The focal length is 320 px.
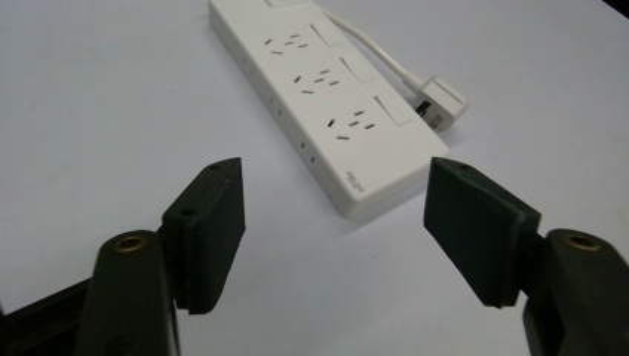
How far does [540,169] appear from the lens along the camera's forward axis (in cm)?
26.0

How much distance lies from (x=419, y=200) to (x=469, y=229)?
0.139 meters

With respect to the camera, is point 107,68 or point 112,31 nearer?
point 107,68

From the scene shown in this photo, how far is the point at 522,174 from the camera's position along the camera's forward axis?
0.253 m

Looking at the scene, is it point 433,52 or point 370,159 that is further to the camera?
point 433,52

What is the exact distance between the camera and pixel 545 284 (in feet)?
0.222

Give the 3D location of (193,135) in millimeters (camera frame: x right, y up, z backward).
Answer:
(-82, 29, -219)

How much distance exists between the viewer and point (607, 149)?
0.294 meters

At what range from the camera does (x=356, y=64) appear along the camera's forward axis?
249mm

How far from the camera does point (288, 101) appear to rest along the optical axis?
217mm

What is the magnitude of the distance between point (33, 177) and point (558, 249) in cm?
24.4

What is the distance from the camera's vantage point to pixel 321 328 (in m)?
0.172

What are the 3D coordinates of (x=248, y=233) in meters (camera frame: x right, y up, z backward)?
(-0.039, -0.033, -0.191)

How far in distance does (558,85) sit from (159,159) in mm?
383

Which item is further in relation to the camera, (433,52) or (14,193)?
(433,52)

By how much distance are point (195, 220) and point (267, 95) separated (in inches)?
6.88

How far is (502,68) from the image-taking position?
325 mm
